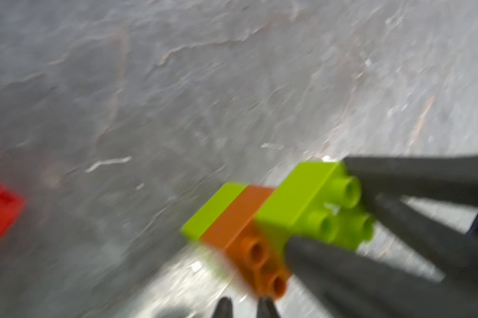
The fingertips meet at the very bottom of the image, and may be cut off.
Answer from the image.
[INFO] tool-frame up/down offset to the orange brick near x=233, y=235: up: 2.1 centimeters
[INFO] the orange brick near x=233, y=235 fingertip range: 2.5 centimeters
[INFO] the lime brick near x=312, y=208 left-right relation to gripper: right
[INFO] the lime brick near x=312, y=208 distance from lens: 8.9 centimeters
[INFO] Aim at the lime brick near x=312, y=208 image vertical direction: up
